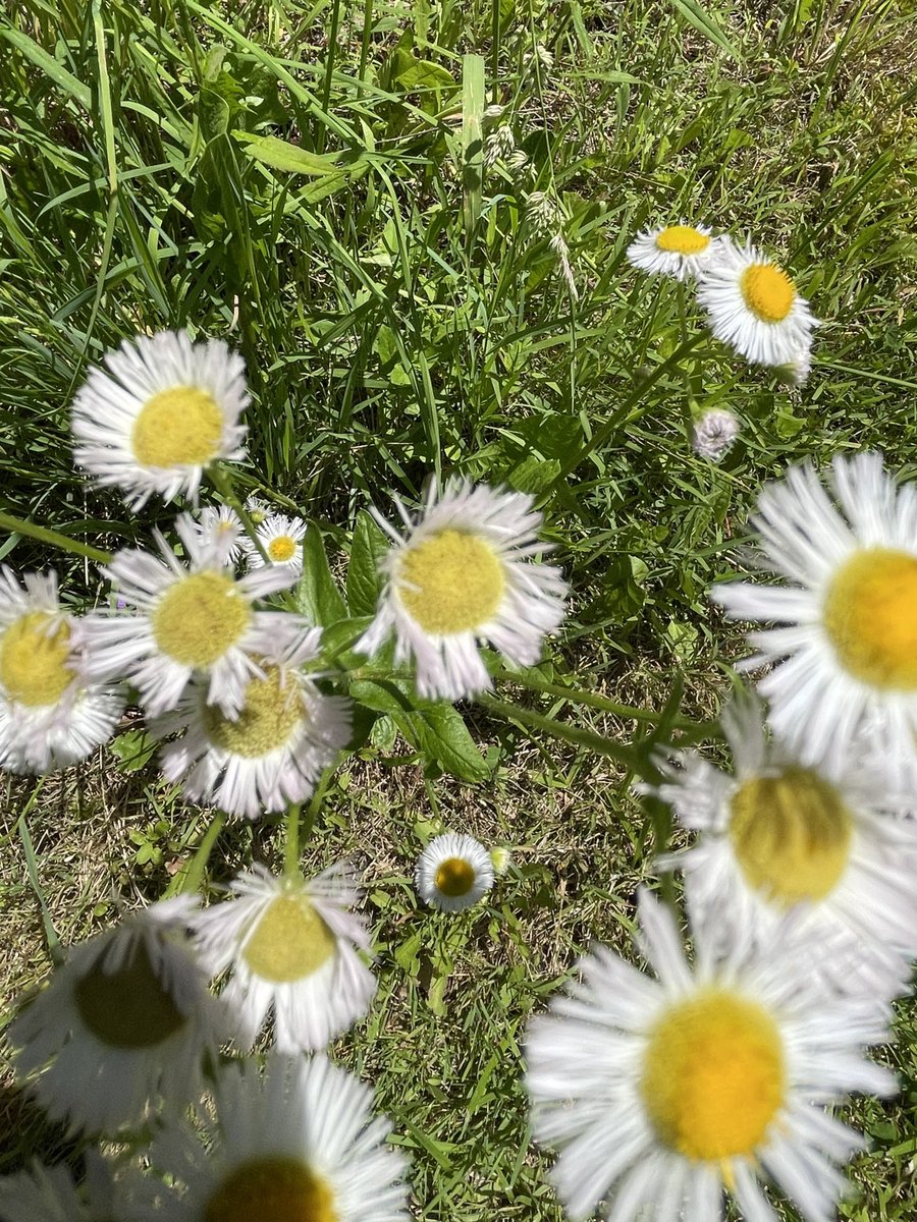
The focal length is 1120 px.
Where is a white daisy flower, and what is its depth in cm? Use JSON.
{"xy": [121, 1022], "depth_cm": 7.7}
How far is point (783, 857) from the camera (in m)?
0.071
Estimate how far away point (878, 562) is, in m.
0.073
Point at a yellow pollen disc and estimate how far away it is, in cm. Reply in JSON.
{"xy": [713, 1075], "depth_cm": 7.0}
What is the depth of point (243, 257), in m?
0.104
